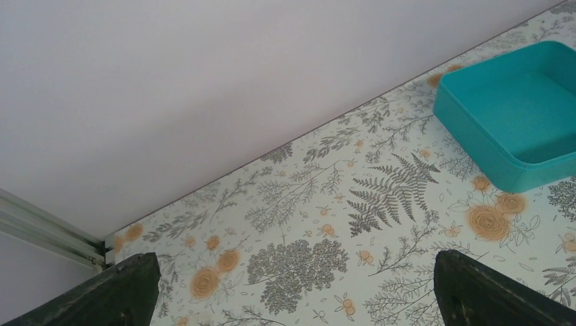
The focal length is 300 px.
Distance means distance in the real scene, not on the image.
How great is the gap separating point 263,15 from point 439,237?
13.38 inches

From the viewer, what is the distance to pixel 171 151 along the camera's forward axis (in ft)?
1.404

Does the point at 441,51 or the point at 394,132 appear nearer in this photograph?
the point at 394,132

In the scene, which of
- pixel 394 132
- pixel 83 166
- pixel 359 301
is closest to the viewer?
pixel 359 301

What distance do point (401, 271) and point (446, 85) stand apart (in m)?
0.287

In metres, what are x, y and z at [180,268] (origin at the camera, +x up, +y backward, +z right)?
(-0.148, -0.406, -0.151)

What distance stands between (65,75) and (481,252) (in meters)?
0.497

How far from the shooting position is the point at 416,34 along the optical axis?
1.530 feet

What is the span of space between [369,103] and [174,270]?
1.330 feet

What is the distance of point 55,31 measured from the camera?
0.911ft

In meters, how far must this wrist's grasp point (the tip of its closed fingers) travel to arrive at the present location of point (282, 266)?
0.298

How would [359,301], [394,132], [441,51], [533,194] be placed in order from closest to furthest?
[359,301] < [533,194] < [394,132] < [441,51]

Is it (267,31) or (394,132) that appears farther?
(394,132)

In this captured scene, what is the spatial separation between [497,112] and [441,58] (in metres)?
0.150

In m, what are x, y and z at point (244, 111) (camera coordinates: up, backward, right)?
(0.075, -0.434, -0.065)

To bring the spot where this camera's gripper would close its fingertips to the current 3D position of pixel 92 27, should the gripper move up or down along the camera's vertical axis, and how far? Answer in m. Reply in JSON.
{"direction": "up", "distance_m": 0.168}

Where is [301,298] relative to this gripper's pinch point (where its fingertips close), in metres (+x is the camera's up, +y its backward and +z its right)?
(-0.127, -0.252, 0.013)

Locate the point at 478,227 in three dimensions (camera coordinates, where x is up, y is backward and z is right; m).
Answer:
(-0.079, -0.350, 0.227)

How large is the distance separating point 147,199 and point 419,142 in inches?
17.07

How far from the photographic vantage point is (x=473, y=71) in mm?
442

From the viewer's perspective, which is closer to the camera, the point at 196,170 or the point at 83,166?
the point at 83,166

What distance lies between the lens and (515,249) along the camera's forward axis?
12.89 inches

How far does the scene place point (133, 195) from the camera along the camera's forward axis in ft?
1.486

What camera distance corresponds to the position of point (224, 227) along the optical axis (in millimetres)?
430

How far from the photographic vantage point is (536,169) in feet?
1.072

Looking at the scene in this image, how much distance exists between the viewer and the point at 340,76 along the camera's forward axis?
46.3 centimetres

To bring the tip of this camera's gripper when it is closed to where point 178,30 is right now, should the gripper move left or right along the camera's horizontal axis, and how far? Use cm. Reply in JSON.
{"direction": "left", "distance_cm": 12.4}
